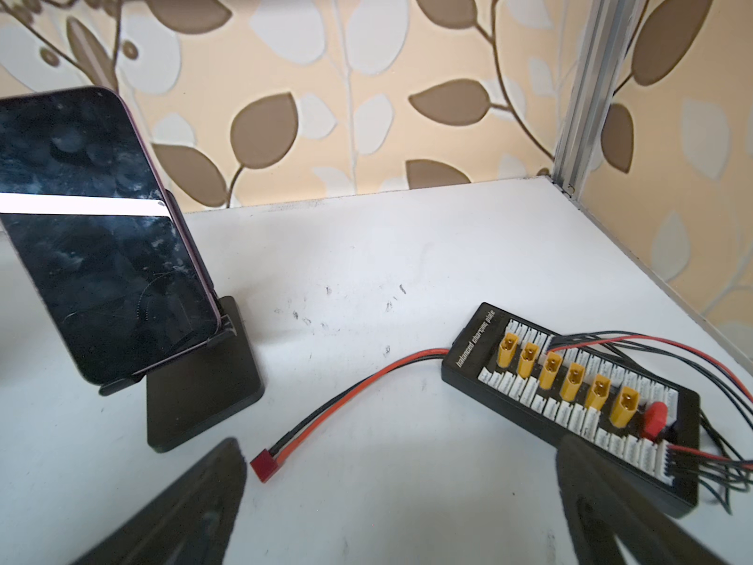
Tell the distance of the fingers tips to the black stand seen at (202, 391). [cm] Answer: 18.7
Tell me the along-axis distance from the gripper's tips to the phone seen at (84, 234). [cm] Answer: 10.3
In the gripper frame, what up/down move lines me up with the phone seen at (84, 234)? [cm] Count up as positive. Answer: +2.8
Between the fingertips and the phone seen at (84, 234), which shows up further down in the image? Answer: the fingertips
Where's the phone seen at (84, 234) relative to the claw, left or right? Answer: left
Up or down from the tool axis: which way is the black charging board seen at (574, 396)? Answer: down
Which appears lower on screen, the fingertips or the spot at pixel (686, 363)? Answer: the fingertips
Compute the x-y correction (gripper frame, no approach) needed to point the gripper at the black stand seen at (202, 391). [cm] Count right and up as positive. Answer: [-13.6, -8.0]
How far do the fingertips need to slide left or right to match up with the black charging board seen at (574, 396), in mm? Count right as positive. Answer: +106
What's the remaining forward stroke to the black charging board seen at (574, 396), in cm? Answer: 7.7
